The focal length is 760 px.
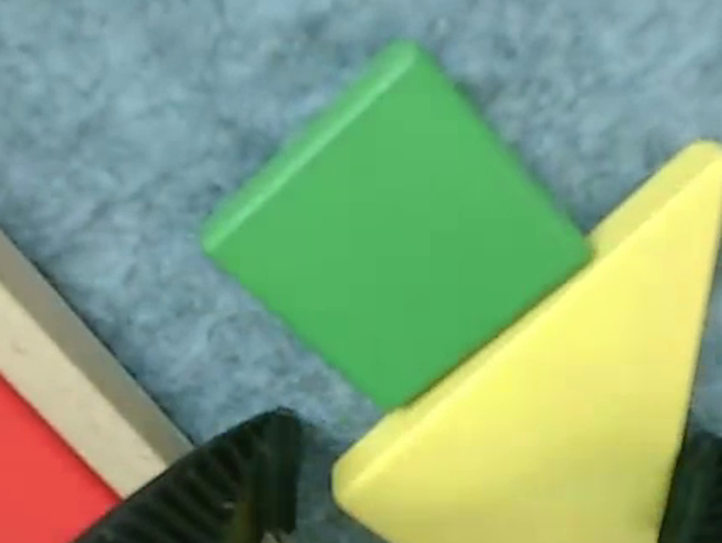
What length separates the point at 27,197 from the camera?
3.93 inches

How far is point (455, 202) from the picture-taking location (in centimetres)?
9.1

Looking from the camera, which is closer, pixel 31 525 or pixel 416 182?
pixel 416 182

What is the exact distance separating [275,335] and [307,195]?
0.027 m

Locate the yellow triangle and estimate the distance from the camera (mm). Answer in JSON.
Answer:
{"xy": [560, 445], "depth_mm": 105}

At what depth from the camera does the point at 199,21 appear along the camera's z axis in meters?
0.091

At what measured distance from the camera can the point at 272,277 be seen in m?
0.094

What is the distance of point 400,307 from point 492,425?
0.072 feet

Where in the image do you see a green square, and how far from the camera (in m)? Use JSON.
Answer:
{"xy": [399, 224], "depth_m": 0.092}

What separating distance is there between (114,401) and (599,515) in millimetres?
70

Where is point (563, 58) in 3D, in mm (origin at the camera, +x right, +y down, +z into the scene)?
(25, -26, 94)

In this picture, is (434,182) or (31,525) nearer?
(434,182)

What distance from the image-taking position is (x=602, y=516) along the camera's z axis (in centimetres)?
11.0

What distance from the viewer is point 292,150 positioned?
0.302 ft

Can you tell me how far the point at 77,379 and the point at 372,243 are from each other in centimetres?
4.4

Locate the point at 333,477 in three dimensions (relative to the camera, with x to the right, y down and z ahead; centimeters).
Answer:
(-0.4, 3.1, 11.5)

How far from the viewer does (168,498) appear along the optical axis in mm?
95

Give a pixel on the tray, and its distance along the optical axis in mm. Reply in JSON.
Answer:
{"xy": [0, 326], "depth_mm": 97}

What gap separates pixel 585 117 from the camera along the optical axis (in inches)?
3.83
